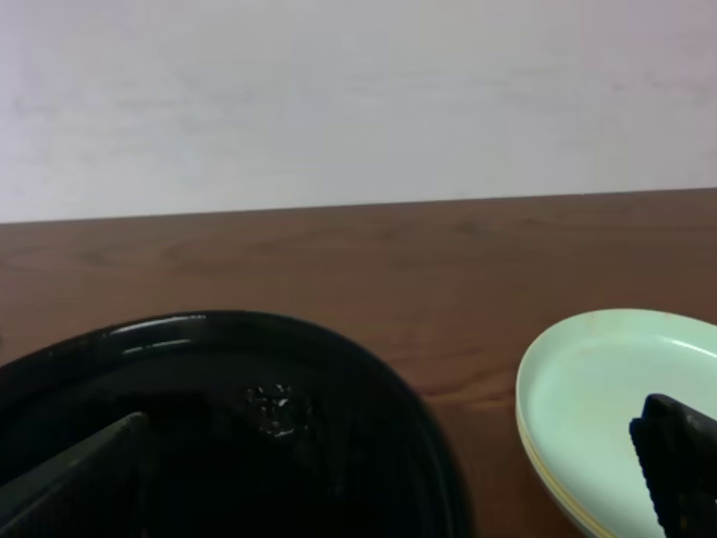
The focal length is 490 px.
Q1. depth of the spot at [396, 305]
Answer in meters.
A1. Somewhere near 0.426 meters.

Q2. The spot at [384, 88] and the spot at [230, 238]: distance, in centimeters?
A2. Roughly 24.5 centimeters in a straight line.

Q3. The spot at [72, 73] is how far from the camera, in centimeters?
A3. The depth is 54.4 centimeters.

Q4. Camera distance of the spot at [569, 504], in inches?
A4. Its depth is about 8.9 inches.

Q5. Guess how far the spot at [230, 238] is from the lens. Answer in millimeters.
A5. Depth: 564 millimeters.

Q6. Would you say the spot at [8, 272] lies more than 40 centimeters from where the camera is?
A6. Yep.

